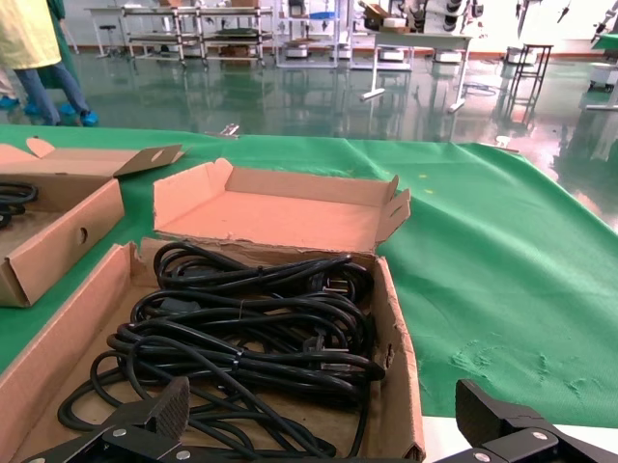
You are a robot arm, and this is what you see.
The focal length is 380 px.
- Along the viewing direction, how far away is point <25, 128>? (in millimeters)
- 793 millimeters.
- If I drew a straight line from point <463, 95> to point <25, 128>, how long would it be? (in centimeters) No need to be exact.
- 366 centimeters.
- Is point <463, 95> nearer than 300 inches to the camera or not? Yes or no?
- Yes.
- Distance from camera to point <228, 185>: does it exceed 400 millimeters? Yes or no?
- Yes.
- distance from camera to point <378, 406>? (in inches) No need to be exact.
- 10 inches.
